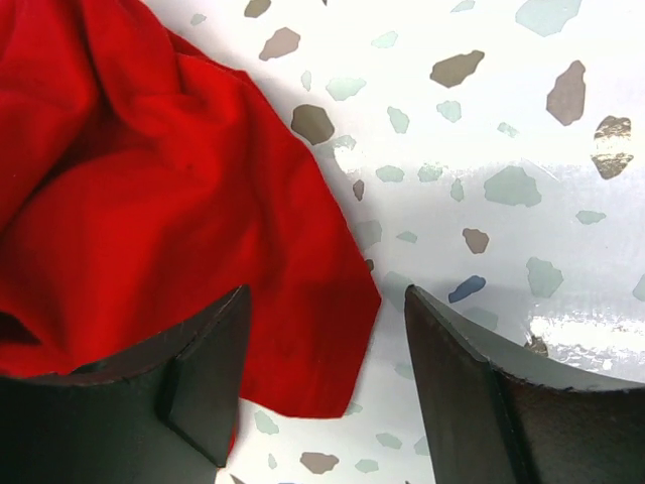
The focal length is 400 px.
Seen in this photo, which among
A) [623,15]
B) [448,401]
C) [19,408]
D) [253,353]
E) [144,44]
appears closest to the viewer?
[19,408]

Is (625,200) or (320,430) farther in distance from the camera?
(320,430)

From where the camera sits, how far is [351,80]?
0.16m

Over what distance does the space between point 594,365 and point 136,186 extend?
0.619 ft

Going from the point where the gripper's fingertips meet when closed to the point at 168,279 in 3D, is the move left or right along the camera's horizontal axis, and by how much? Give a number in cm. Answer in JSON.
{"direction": "left", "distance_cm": 6.5}

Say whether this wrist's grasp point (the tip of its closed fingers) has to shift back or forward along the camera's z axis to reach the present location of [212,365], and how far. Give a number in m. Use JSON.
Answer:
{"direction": "back", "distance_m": 0.050}

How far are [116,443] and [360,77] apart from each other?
0.15m

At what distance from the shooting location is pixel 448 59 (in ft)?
0.49

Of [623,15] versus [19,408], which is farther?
[623,15]

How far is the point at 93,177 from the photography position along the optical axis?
16.1cm

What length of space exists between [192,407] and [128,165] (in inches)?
4.55

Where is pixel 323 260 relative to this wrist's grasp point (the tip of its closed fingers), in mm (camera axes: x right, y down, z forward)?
(-2, -13, 17)

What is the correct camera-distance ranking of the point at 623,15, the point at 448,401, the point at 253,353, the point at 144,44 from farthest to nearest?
the point at 253,353
the point at 144,44
the point at 623,15
the point at 448,401

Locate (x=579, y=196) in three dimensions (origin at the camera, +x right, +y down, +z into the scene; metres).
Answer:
(0.088, -0.018, 0.138)

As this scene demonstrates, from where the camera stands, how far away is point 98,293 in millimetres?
158

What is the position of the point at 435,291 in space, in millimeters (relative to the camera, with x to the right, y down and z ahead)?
(43, 18, 162)

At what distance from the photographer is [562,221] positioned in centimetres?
14.1

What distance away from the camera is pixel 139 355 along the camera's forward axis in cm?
8.3

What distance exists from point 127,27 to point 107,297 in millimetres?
106

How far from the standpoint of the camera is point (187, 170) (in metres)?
0.16

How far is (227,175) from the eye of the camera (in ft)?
0.51

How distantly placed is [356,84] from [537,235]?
0.304 ft

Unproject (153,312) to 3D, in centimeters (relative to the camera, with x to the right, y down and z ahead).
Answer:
(-7.4, 2.7, 16.5)

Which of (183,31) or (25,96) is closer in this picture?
(25,96)

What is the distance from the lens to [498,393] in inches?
2.63

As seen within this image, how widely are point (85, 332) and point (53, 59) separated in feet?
0.36

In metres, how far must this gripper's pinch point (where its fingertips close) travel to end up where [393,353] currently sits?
0.05
